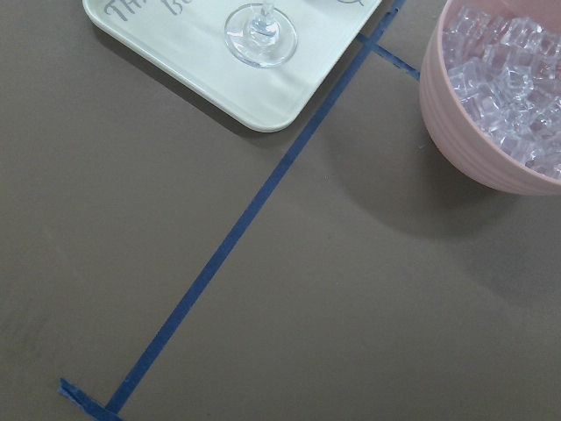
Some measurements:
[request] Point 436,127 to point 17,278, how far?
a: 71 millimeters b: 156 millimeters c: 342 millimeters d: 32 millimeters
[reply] c
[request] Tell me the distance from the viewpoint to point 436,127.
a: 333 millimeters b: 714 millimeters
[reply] a
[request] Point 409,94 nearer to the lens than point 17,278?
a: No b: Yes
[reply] a
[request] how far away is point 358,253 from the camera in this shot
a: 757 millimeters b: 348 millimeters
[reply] b
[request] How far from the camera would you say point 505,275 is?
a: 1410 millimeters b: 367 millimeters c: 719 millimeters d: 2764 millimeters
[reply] b
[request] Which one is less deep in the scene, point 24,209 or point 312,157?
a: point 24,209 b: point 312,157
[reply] a
